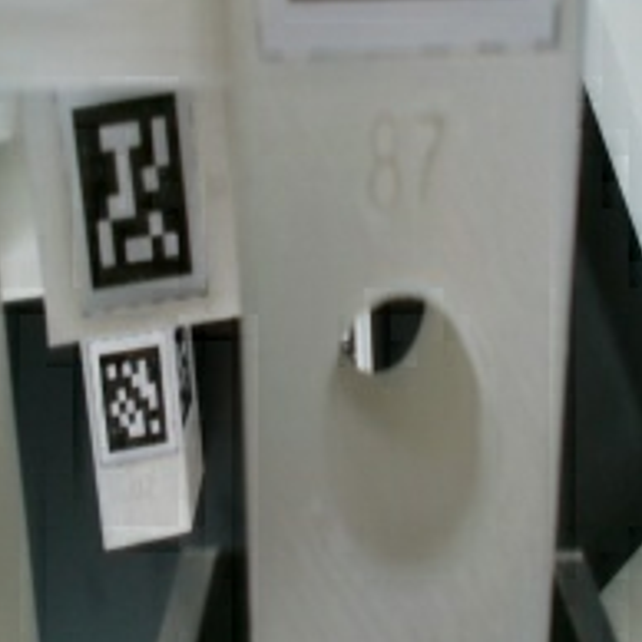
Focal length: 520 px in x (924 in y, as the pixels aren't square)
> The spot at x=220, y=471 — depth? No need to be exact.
About 0.21 metres from the camera.
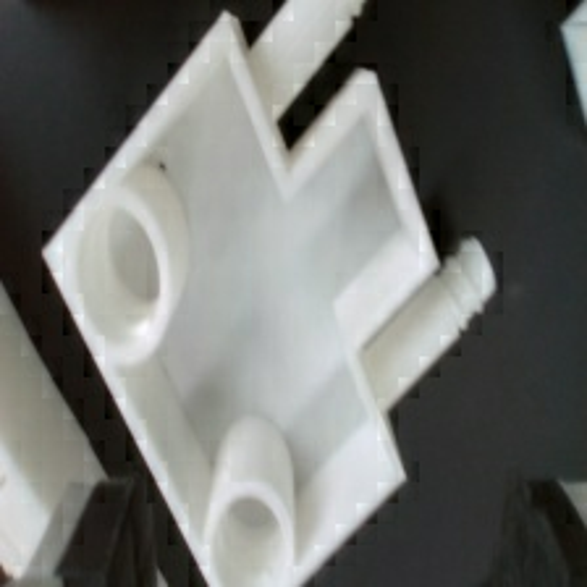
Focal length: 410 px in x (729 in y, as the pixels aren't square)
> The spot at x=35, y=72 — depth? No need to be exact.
About 0.15 metres from the camera.
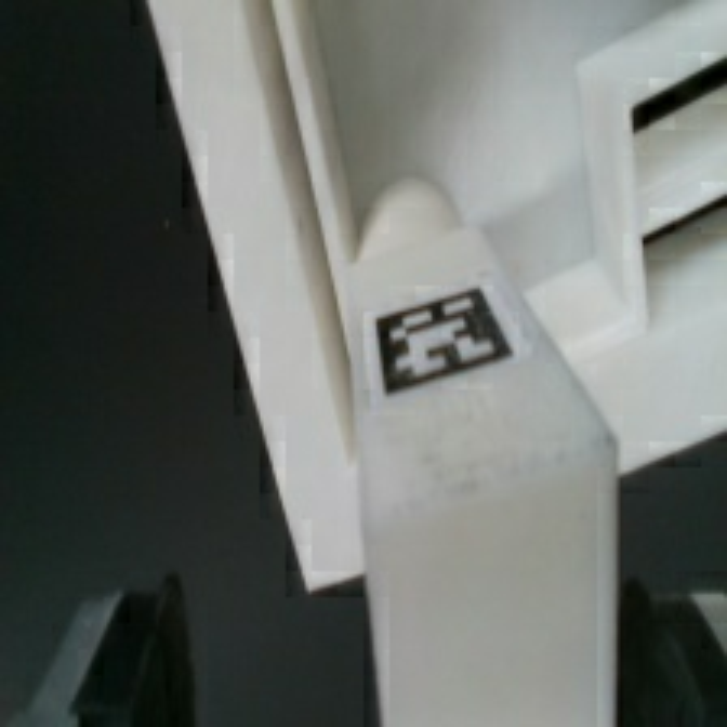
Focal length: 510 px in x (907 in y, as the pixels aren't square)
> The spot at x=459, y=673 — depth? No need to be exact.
About 0.07 metres from the camera.
